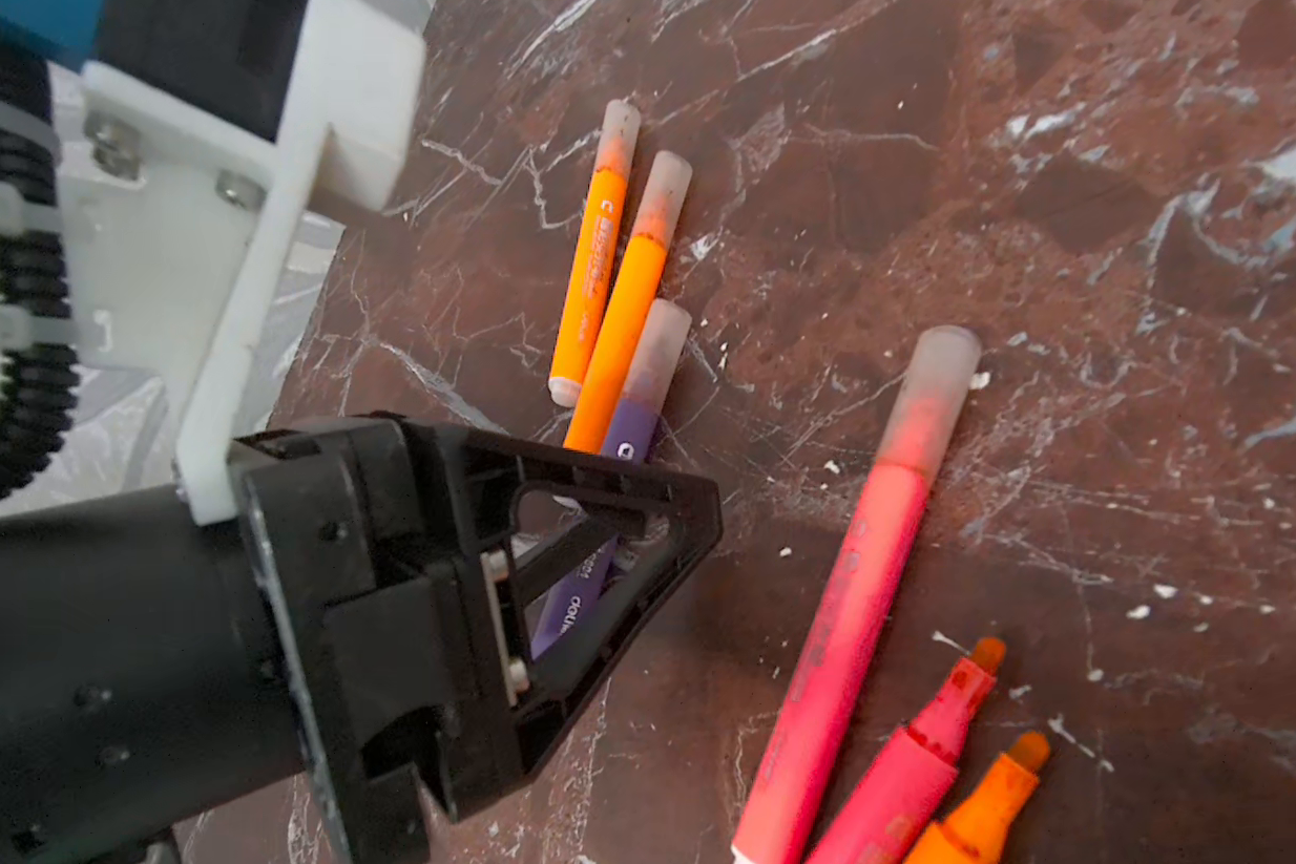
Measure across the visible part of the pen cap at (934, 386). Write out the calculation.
Real span ≈ 3.8 cm
Opposite edges: (905, 465), (957, 326)
Span in the image = √((957 - 905)² + (465 - 326)²) = 148 px
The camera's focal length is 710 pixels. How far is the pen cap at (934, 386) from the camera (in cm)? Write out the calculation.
Depth = focal length · real span / span in the image = 710 · 3.8 / 148 = 18.2 cm
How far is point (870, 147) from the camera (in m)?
0.227
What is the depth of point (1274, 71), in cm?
16.0
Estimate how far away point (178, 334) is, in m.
0.122
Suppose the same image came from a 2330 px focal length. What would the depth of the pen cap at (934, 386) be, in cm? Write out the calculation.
Depth = focal length · real span / span in the image = 2330 · 3.8 / 148 = 59.8 cm
